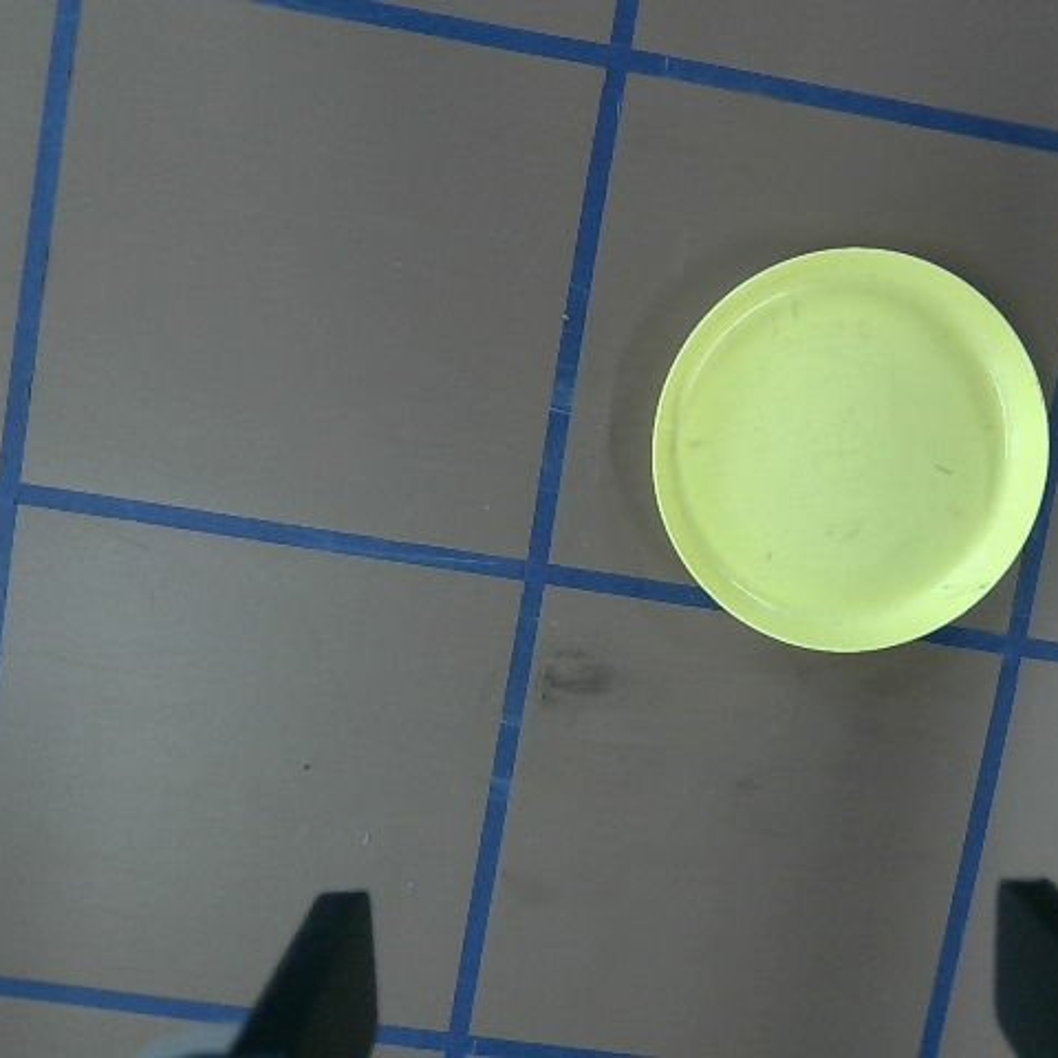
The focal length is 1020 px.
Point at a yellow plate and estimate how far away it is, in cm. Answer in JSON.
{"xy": [854, 446], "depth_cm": 48.0}
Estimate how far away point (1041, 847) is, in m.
0.510
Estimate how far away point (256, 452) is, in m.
0.468
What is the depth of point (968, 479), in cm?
48.4
